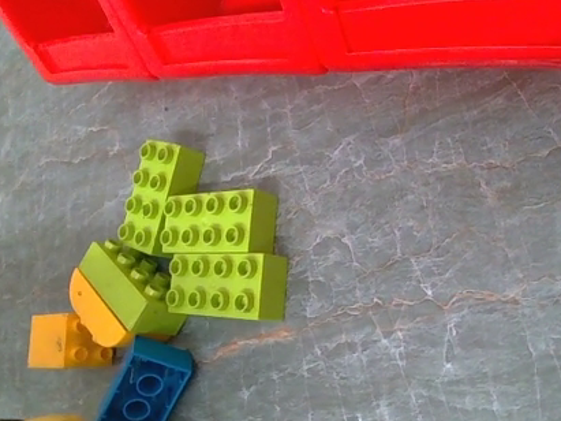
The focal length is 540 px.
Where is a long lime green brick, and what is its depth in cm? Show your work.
Pixel: (229, 286)
Opposite edges: (226, 254), (226, 317)
Apparent size = 317 − 254 = 63 px
True size ≈ 3.1 cm
Distance = focal length × true size ÷ apparent size = 540 × 3.1 ÷ 63 = 26.6 cm
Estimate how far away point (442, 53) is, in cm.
20.2
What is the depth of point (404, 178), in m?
0.240
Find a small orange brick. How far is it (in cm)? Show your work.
Pixel: (62, 345)
Opposite edges: (70, 313), (70, 367)
Apparent size = 367 − 313 = 54 px
True size ≈ 3.1 cm
Distance = focal length × true size ÷ apparent size = 540 × 3.1 ÷ 54 = 31.0 cm
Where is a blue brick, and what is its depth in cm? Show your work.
Pixel: (153, 376)
Opposite edges: (117, 376), (173, 404)
Apparent size = √((173 − 117)² + (404 − 376)²) = 63 px
True size ≈ 3.2 cm
Distance = focal length × true size ÷ apparent size = 540 × 3.2 ÷ 63 = 27.4 cm
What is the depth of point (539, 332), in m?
0.200
